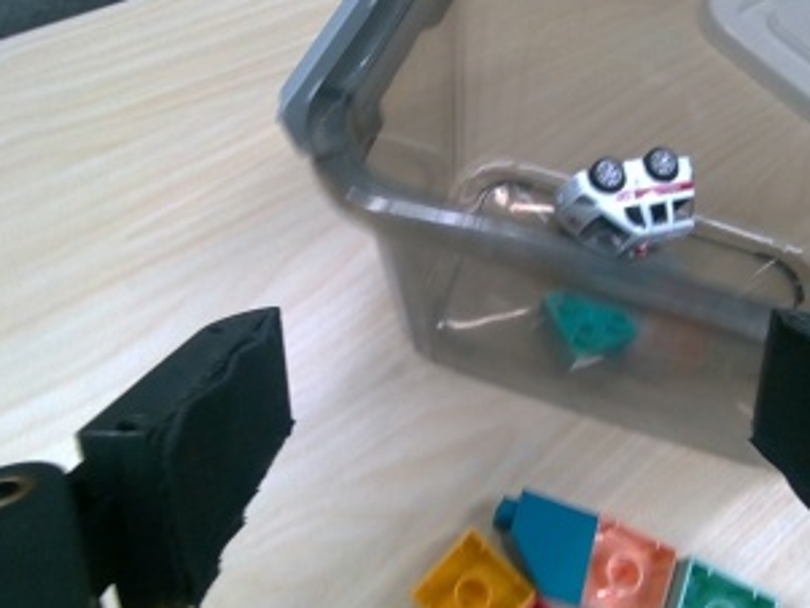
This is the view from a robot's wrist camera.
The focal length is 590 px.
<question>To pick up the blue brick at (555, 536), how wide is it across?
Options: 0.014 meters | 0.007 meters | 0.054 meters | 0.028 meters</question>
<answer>0.028 meters</answer>
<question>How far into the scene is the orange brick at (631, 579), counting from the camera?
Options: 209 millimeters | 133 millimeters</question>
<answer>209 millimeters</answer>
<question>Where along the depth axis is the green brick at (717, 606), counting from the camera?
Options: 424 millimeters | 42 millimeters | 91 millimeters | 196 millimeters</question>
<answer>196 millimeters</answer>
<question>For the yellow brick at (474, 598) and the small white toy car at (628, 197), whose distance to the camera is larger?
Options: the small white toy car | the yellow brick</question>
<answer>the small white toy car</answer>
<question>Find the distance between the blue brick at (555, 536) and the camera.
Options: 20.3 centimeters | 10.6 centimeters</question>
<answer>20.3 centimeters</answer>
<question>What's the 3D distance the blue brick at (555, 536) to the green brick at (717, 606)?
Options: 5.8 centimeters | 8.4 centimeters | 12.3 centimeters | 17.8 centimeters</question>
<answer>5.8 centimeters</answer>
